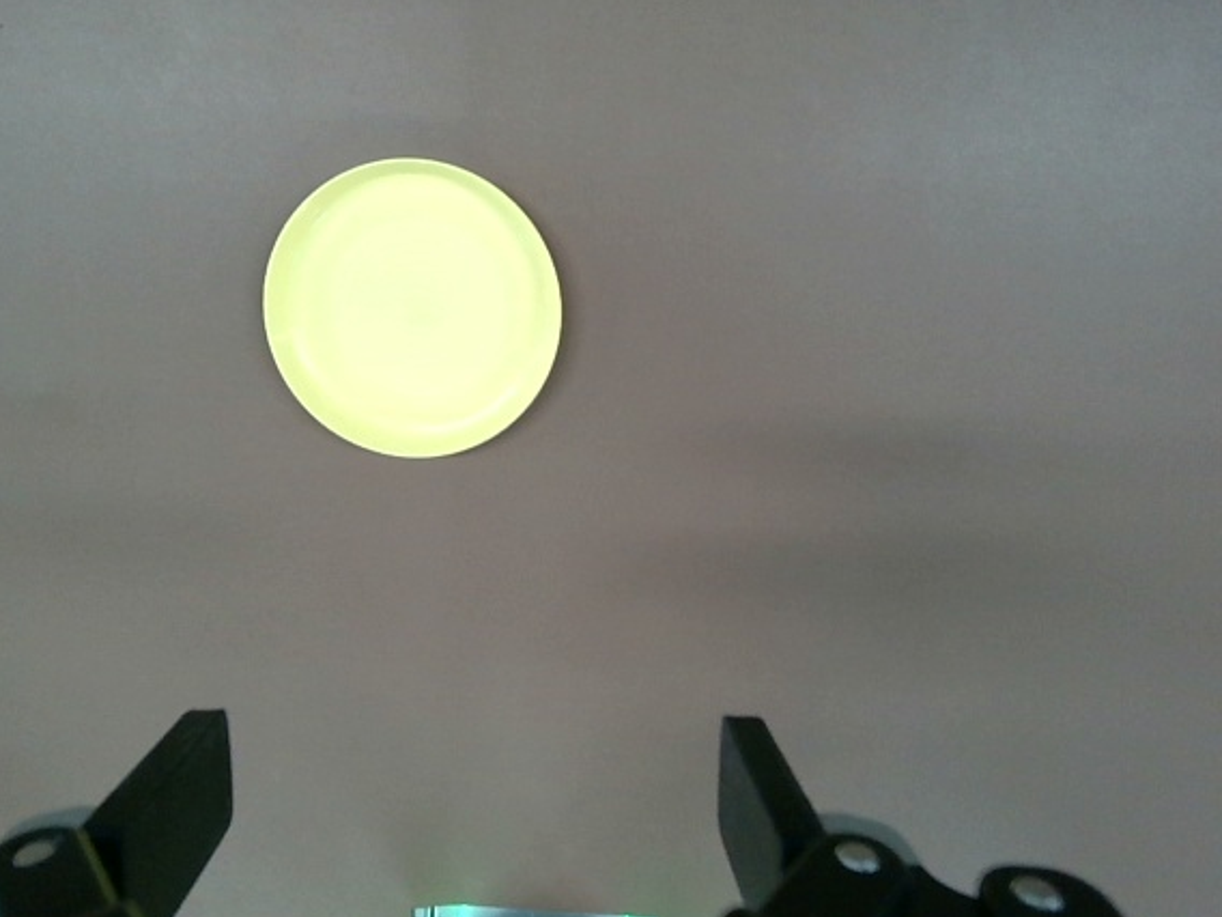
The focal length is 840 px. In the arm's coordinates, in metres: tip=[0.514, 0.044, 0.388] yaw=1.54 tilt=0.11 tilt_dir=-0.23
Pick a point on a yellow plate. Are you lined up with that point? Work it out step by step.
Yellow plate: at (411, 306)
Spot straight below the gripper: (529, 394)
Offset right in the picture ≈ -0.075 m
Offset up in the picture ≈ 0.055 m
Picture right, in the arm's axes = (cos(yaw), sin(yaw)) = (cos(1.54), sin(1.54)) = (0.031, 1.000)
Picture up, in the arm's axes = (-sin(yaw), cos(yaw)) = (-1.000, 0.031)
Move = offset right * picture right + offset up * picture up = -0.075 * (0.031, 1.000) + 0.055 * (-1.000, 0.031) = (-0.057, -0.073) m
New position = tip + move = (0.514, 0.044) + (-0.057, -0.073) = (0.457, -0.029) m
Distance to move = sqrt((-0.057)^2 + (-0.073)^2) = 0.093 m
Lined up (within 0.02 m)? 0.093 >= 0.02, so no
